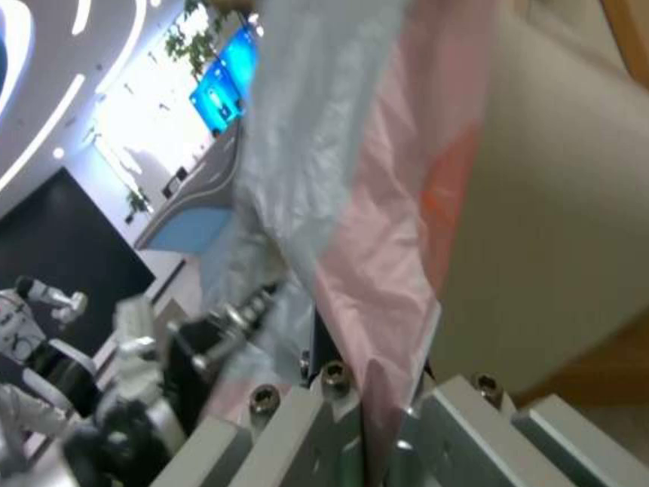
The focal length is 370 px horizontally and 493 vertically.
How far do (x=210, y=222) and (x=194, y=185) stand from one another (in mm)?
489

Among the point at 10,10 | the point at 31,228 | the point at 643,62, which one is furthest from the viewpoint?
the point at 31,228

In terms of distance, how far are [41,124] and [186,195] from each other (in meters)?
1.761

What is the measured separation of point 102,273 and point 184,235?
1113 mm

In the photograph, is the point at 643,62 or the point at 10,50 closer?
the point at 643,62

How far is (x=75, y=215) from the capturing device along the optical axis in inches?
195.24

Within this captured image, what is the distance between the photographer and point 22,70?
387.2cm

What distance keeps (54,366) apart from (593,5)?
269.3 cm

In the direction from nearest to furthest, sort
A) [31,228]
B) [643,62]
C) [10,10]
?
[643,62] → [10,10] → [31,228]

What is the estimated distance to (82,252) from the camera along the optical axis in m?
4.886

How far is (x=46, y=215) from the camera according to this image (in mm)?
4808

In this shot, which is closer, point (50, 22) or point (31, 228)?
point (50, 22)

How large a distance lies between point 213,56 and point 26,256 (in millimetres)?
3170

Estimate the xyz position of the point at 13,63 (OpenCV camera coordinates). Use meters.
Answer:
(-3.175, -1.376, 3.756)

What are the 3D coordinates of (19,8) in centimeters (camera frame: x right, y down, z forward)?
(-290.0, -167.4, 350.3)

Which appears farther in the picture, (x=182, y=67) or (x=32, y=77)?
(x=182, y=67)

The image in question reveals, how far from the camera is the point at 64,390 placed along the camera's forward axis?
2.129m

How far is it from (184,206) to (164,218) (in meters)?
0.307

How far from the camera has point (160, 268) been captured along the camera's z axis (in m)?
5.315

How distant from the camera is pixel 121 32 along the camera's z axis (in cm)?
472.6

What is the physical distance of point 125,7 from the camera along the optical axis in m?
4.565

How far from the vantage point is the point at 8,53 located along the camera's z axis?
3.644m

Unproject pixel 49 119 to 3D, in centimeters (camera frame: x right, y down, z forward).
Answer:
(-338.8, -114.5, 452.6)
